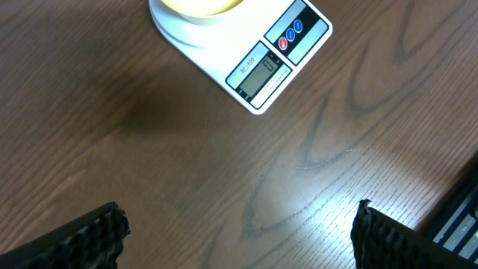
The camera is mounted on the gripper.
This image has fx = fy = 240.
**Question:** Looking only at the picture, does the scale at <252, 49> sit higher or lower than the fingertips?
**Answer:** Higher.

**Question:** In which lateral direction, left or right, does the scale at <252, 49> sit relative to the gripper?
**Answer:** Right.

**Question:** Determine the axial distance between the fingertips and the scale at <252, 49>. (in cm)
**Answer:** About 24.1 cm.

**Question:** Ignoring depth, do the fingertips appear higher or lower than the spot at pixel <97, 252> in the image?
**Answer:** Higher.

